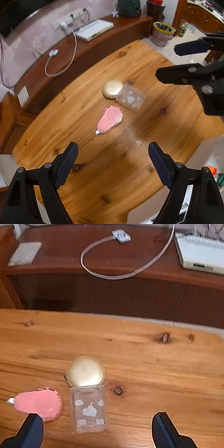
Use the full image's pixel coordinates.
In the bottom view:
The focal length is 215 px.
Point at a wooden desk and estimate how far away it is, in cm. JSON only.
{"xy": [182, 359], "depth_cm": 30.4}
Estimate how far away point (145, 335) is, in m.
0.325
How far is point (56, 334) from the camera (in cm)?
33.4
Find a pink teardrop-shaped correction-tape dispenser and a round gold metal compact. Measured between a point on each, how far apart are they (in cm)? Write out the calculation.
Pink teardrop-shaped correction-tape dispenser: at (39, 404), depth ≈ 27.1 cm
Round gold metal compact: at (86, 372), depth ≈ 28.5 cm
Gap across the image ≈ 7.3 cm
Depth gap = 28.5 - 27.1 = 1.4 cm
Straight-line distance = √(gap across the image² + depth gap²) = √(7.3² + 1.4²) = 7.4 cm
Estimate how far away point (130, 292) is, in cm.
90.7
